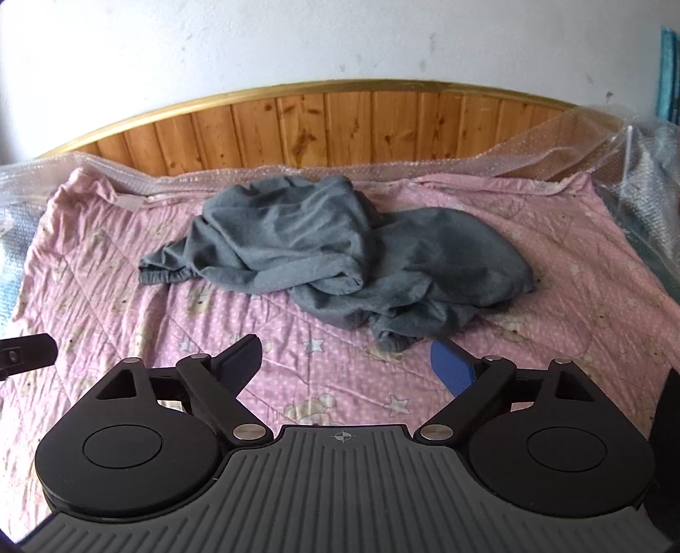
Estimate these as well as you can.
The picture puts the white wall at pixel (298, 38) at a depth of 437 mm.
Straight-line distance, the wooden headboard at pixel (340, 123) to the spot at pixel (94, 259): 600 mm.
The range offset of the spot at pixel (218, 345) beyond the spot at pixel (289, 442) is 338 mm.
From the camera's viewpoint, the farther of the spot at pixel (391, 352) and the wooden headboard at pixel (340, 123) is the wooden headboard at pixel (340, 123).
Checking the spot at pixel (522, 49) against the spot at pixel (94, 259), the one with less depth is the spot at pixel (522, 49).
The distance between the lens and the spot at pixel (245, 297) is 458 mm.
